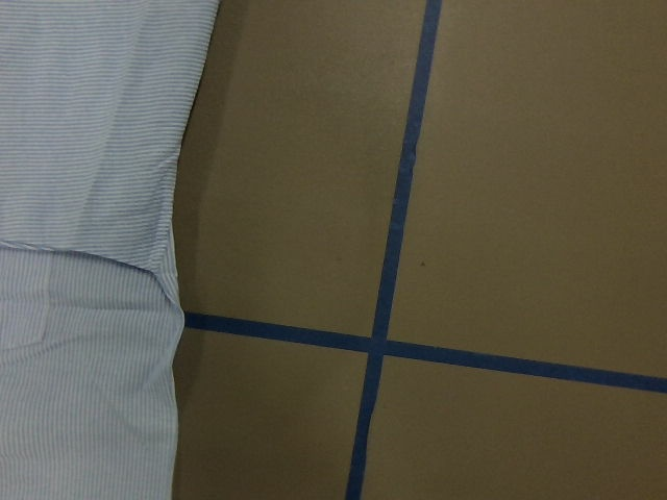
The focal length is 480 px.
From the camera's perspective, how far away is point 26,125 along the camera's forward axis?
0.965ft

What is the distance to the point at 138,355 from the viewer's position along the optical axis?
0.294 m

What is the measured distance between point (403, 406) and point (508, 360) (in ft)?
0.245

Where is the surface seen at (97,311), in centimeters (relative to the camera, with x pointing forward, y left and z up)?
(29.4, 14.5, -3.9)

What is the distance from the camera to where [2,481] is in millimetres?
291

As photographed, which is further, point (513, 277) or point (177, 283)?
point (513, 277)

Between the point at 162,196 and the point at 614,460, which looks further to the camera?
the point at 614,460

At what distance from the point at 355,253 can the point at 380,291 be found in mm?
29

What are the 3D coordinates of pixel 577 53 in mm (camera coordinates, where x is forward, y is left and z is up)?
(321, -162, 130)

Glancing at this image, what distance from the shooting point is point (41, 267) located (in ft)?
0.964

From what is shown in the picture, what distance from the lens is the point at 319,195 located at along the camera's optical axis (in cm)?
30.8

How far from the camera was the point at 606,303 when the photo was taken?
0.320 metres

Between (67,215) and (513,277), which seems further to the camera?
(513,277)

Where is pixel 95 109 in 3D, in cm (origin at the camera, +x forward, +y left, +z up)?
(29.7, 14.8, 8.6)

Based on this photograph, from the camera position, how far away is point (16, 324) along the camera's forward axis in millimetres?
289

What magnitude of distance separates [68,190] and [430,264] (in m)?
0.231

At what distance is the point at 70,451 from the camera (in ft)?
0.958

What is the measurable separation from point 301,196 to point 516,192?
0.462 feet

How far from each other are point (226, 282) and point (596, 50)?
289mm

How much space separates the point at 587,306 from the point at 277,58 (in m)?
0.259

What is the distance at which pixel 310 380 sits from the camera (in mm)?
306
